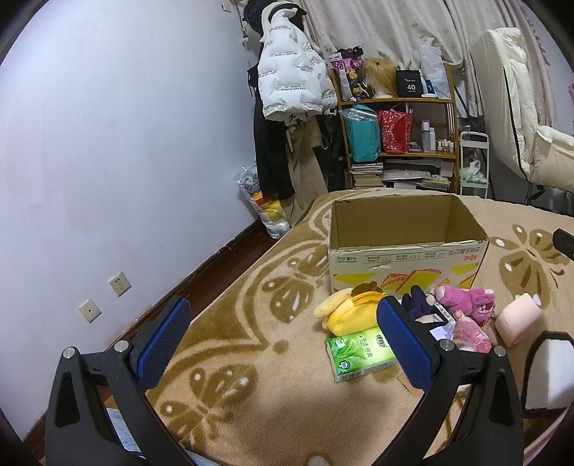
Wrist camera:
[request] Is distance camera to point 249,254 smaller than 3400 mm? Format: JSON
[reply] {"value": true}
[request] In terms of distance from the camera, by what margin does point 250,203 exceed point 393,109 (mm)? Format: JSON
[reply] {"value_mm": 453}
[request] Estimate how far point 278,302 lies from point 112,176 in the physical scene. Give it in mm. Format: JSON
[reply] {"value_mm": 896}
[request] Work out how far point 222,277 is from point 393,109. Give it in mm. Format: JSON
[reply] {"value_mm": 1409}
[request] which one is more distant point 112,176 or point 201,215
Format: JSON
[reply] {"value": "point 201,215"}
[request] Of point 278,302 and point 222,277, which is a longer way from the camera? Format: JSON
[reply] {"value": "point 222,277"}
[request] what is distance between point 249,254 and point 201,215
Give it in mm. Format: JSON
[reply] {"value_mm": 430}
